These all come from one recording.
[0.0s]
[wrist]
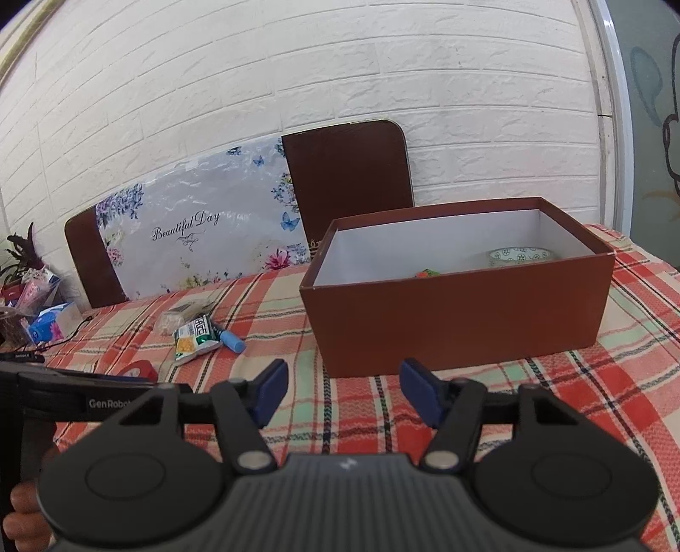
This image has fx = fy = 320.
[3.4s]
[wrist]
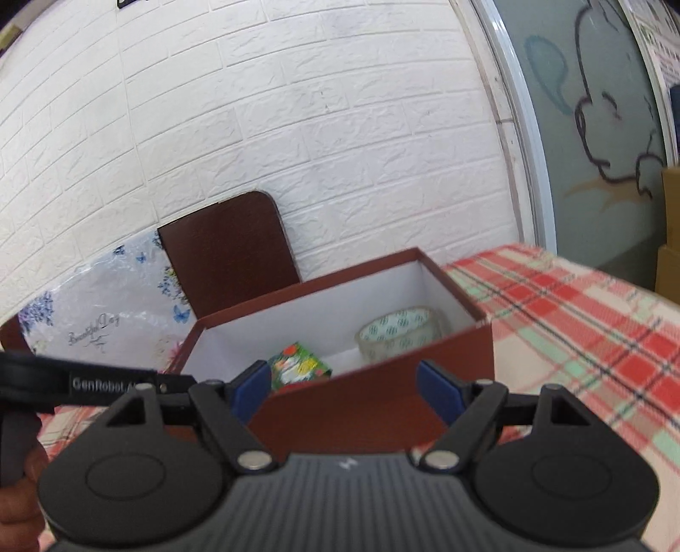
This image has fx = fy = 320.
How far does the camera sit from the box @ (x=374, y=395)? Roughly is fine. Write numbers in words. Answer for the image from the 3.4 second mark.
Twenty centimetres
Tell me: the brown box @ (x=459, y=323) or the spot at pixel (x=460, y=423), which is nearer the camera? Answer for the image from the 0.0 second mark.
The spot at pixel (x=460, y=423)
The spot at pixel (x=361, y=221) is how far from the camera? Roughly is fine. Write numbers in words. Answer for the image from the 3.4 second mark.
Fifty-four centimetres
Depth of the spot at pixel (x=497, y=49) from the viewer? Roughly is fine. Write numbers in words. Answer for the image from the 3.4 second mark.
Forty-five centimetres
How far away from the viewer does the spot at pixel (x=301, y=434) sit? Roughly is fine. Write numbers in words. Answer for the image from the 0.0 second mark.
Twenty-four centimetres
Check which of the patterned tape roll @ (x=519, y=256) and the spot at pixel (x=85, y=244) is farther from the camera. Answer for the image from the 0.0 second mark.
The spot at pixel (x=85, y=244)
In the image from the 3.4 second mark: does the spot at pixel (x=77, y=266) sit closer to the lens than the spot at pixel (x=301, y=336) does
No
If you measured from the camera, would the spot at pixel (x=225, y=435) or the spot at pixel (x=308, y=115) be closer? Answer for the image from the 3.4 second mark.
The spot at pixel (x=225, y=435)
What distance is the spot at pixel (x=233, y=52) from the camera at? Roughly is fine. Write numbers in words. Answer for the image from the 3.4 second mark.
Forty centimetres
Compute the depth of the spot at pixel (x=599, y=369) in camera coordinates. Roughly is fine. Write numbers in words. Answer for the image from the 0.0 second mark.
Twenty-two centimetres
